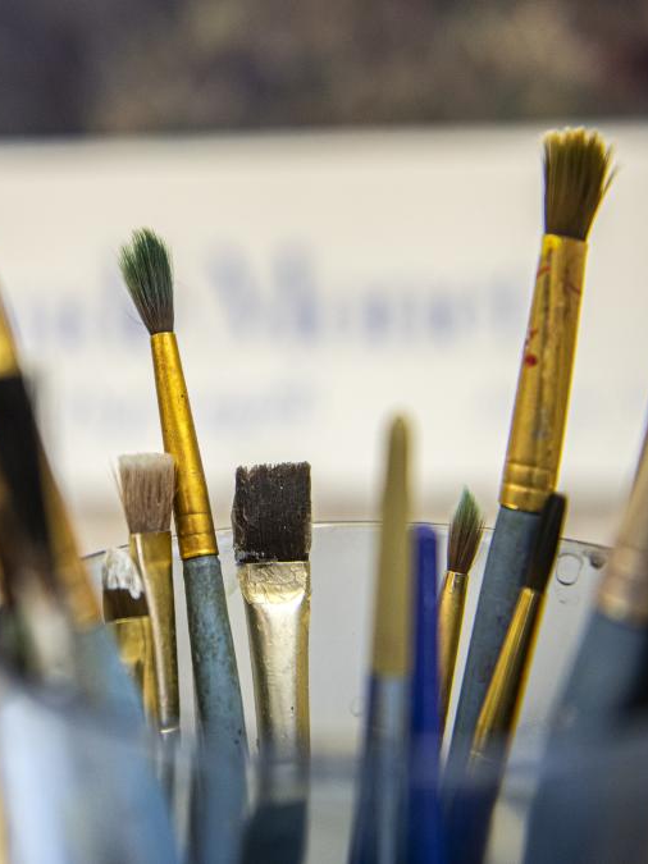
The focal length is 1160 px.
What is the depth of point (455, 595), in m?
0.161
